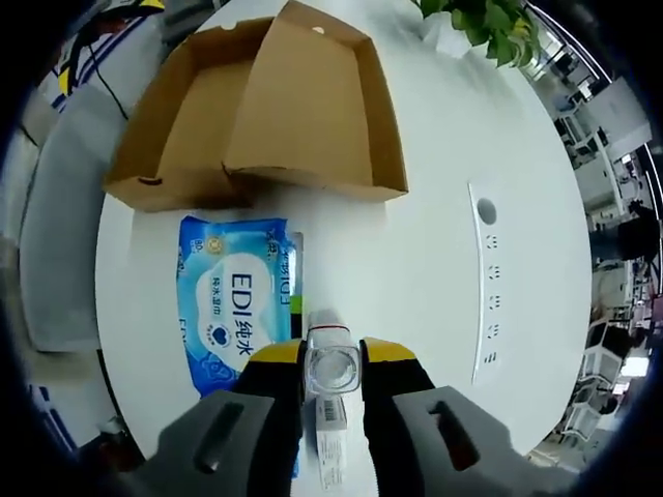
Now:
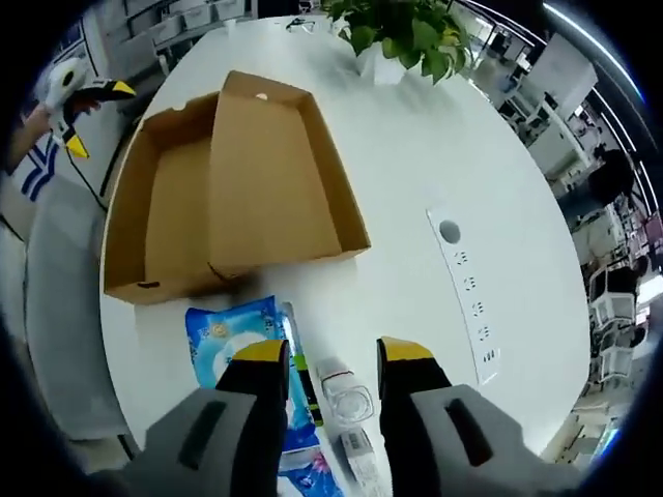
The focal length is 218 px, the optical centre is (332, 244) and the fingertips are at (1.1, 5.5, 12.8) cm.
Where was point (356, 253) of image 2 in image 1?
[389, 196]
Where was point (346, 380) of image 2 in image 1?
[336, 334]
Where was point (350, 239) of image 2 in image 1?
[386, 178]
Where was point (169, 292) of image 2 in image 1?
[173, 197]
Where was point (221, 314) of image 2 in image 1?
[220, 226]
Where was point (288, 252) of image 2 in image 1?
[315, 166]
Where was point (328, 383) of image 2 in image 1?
[315, 333]
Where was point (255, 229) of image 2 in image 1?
[284, 139]
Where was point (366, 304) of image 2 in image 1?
[384, 258]
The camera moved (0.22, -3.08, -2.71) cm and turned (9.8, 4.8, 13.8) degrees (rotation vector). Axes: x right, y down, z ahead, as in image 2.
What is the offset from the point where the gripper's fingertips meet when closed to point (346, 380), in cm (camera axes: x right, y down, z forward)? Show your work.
Match in image 1: (336, 334)
Lens distortion: too large to triangulate
Depth by eye ≈ 14.0 cm
Right of the camera ≈ 1.0 cm
Down from the camera ≈ 10.1 cm
From the fingertips = (right, down, depth) - fingertips = (1.0, 10.1, 14.0) - (1.1, 5.5, 12.8) = (-0.1, 4.6, 1.2) cm
Between the fingers? no
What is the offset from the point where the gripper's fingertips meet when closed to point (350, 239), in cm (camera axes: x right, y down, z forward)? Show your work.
Match in image 1: (386, 178)
Lens distortion: too large to triangulate
Depth by eye ≈ 25.3 cm
Right of the camera = (x - centre x) · depth / focal length = (350 - 332) · 25.3 / 218 = 2.1 cm
Down from the camera = (y - centre y) · depth / focal length = (239 - 244) · 25.3 / 218 = -0.6 cm
From the fingertips = (right, down, depth) - fingertips = (2.1, -0.6, 25.3) - (1.1, 5.5, 12.8) = (1.0, -6.1, 12.5) cm
Between the fingers? no
